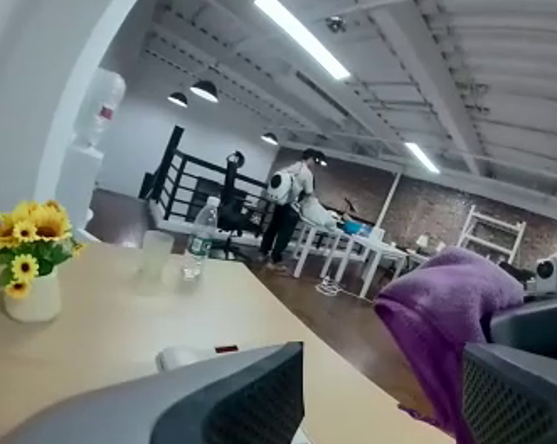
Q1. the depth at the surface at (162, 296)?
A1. 61.9 centimetres

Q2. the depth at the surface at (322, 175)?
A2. 556.3 centimetres

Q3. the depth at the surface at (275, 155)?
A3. 580.8 centimetres

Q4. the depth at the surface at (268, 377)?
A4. 7.1 centimetres

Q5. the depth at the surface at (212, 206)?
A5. 76.8 centimetres

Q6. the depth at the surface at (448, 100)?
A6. 226.8 centimetres

